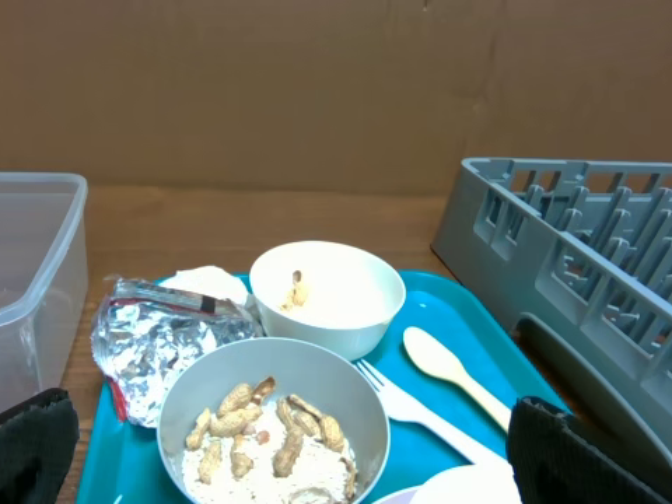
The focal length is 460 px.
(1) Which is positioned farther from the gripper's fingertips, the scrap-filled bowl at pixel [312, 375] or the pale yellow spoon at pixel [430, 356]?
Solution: pale yellow spoon
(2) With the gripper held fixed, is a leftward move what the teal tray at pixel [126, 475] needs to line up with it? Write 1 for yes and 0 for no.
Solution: 0
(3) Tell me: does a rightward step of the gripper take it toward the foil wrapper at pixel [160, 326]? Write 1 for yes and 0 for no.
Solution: 0
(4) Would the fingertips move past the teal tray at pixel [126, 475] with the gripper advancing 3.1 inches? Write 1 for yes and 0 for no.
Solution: 0
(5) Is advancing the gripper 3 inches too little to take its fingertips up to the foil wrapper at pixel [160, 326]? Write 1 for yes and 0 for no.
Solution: 1
